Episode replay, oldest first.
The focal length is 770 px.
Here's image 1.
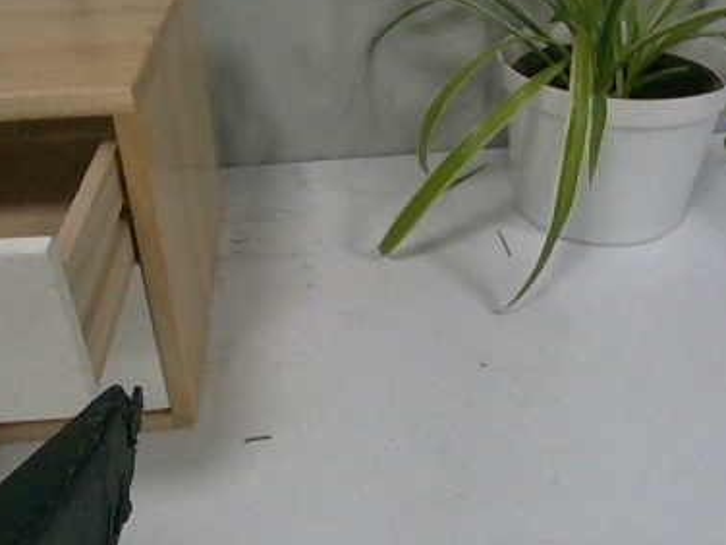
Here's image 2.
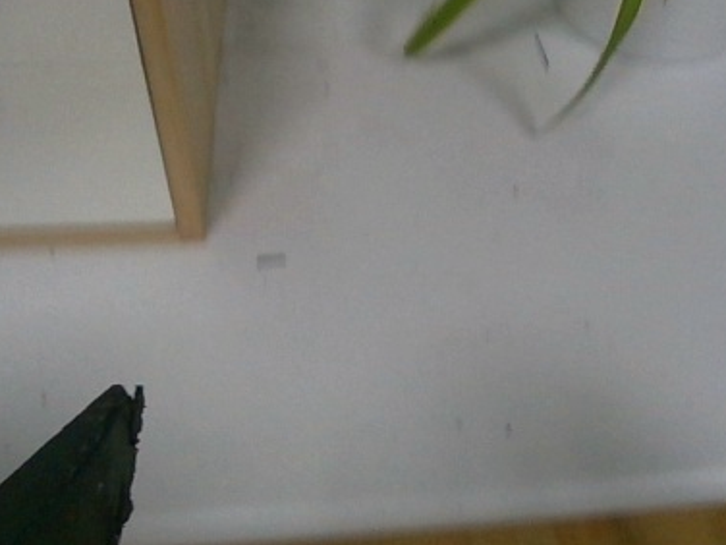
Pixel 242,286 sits 40.7 centimetres from the camera.
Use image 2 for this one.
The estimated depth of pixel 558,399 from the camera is 37.4 centimetres.
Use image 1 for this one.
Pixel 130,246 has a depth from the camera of 37.4 centimetres.
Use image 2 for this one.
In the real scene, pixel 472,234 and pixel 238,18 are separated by 25.7 centimetres, point to point.
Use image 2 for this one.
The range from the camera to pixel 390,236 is 43.4 centimetres.
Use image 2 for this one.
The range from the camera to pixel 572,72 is 53.2 centimetres.
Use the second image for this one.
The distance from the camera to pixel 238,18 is 55.7 centimetres.
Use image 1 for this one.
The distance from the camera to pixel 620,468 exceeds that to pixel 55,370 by 14.9 centimetres.
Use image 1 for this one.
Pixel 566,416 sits 46.9 centimetres from the camera.
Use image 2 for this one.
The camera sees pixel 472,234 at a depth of 43.7 centimetres.
